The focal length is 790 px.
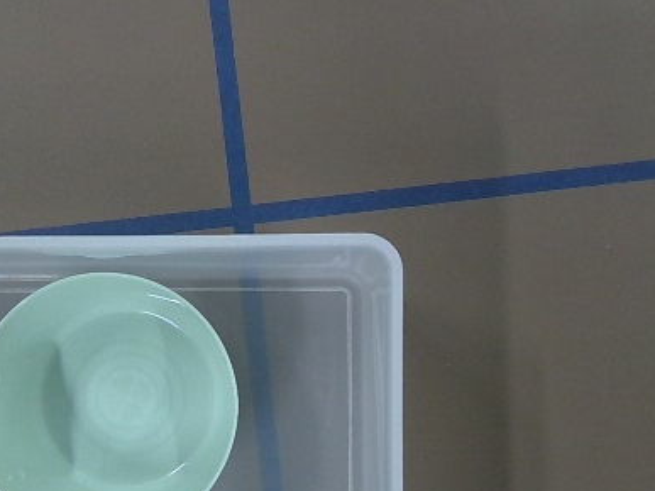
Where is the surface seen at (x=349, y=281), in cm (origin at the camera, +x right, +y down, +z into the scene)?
(1.1, 1.8, 39.5)

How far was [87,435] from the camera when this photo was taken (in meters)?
0.387

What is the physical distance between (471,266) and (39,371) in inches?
8.78

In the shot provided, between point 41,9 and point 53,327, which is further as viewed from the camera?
point 41,9

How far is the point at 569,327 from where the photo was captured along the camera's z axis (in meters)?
0.398

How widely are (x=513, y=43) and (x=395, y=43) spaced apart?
0.061 metres

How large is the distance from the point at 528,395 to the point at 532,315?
0.040 m

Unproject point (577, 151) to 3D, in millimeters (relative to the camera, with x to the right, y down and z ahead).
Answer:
(128, -48, 407)

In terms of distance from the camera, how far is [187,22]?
41.2 cm

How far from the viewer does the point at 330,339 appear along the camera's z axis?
39.5 cm

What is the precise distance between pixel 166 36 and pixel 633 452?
31.8 centimetres

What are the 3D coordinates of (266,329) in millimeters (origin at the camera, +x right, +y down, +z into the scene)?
(-31, 42, 395)

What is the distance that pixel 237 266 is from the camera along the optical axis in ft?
1.209

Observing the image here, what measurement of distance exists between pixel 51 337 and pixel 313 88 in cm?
18.2

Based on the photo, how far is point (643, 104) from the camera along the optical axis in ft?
1.345

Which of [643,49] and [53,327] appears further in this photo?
[643,49]

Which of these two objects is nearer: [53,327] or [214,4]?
[53,327]

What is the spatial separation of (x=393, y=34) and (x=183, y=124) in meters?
0.117

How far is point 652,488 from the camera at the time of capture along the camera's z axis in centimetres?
38.9

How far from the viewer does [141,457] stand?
385mm

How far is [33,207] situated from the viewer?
0.402 metres
